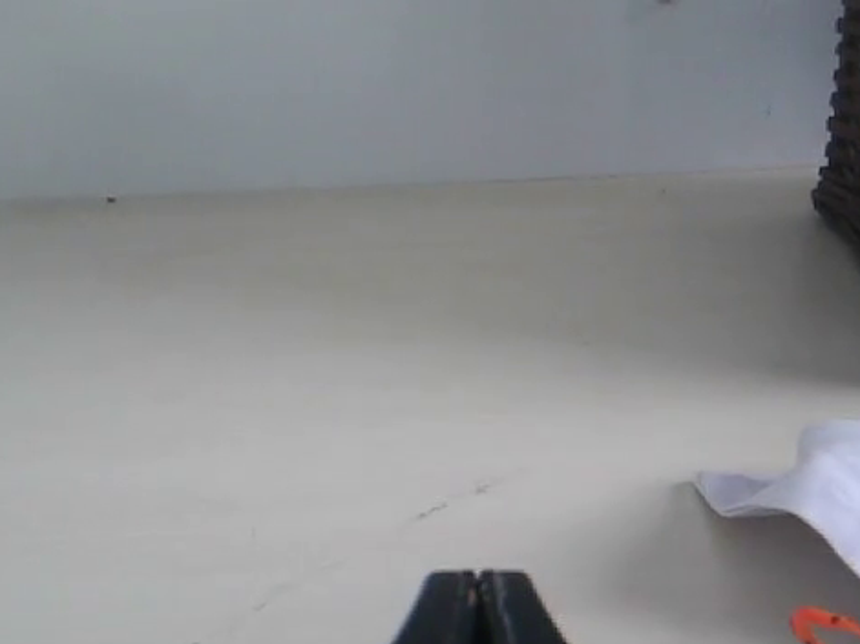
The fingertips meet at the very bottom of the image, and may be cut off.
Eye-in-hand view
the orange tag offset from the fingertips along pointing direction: 0.17 m
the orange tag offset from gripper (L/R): right by 0.11 m
